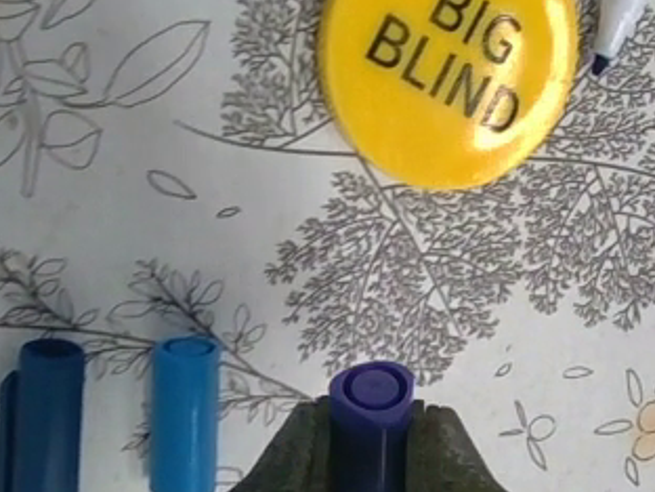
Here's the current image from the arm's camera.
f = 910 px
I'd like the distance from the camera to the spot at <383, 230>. I'd estimate 17.5 centimeters.
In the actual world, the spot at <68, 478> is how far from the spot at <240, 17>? roughly 8.5 centimeters
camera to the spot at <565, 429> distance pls Approximately 20.3 centimeters.
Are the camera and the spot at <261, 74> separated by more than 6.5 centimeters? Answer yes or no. Yes.
